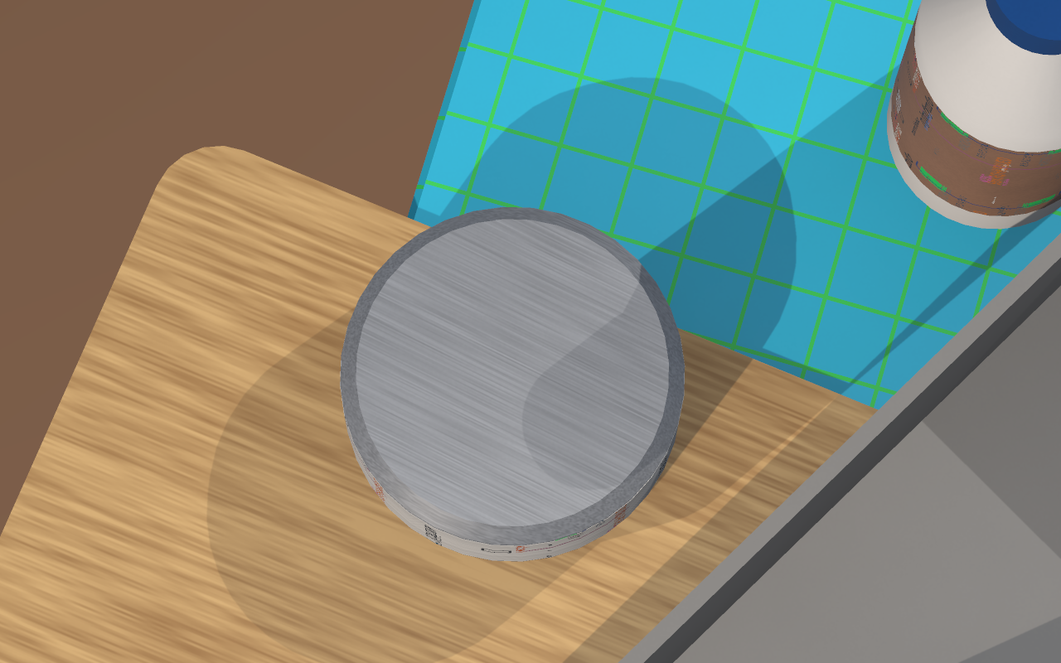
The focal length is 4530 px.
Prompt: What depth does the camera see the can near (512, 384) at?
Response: approximately 111 cm

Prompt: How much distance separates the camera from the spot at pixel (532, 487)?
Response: approximately 111 cm

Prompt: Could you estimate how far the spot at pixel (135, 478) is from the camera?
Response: approximately 114 cm

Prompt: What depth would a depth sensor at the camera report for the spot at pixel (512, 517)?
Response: approximately 111 cm

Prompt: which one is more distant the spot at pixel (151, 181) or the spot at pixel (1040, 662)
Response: the spot at pixel (151, 181)

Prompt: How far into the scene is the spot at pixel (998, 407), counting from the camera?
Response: approximately 114 cm

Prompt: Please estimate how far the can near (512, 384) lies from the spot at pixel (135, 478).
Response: approximately 10 cm

